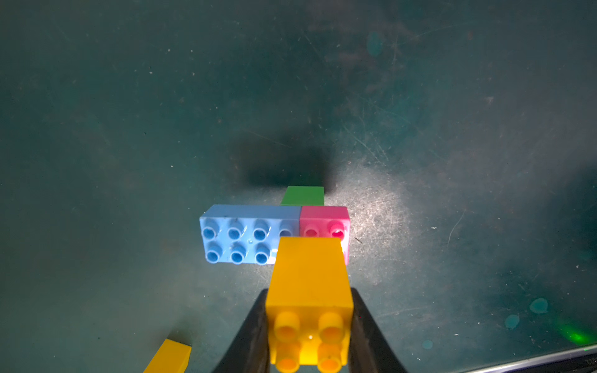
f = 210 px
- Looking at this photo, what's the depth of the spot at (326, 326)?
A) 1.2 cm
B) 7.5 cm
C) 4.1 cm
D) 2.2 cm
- B
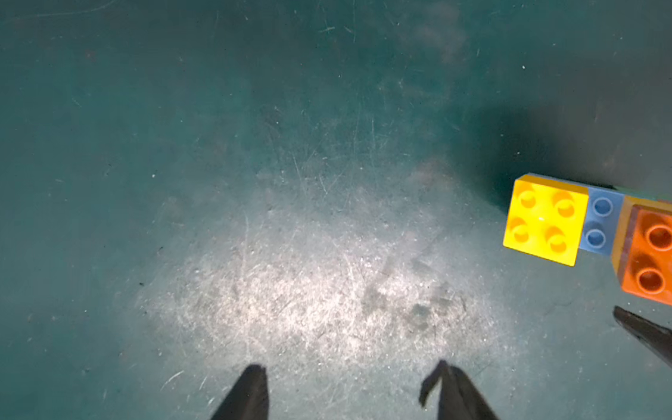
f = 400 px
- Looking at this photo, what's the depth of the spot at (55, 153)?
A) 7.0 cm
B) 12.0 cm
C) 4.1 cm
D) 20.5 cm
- D
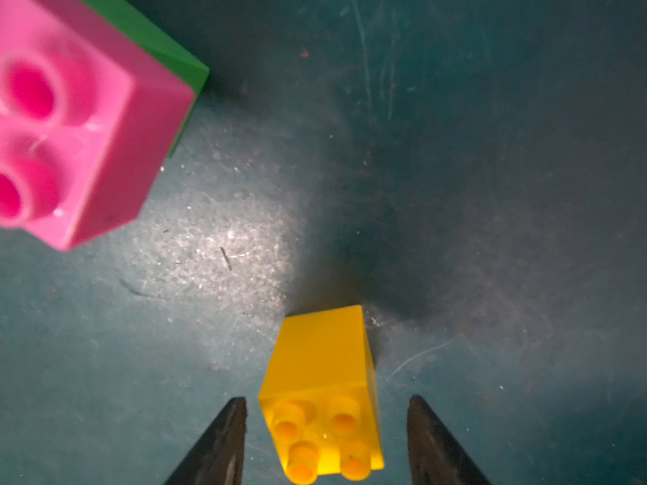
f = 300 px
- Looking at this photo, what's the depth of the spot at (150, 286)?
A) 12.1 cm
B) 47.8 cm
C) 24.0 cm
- A
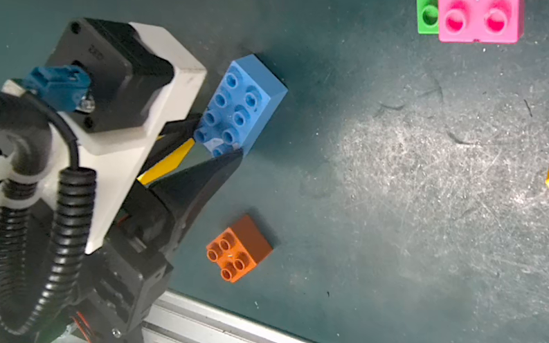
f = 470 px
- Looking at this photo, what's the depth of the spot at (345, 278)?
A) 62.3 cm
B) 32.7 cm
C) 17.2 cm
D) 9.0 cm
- B
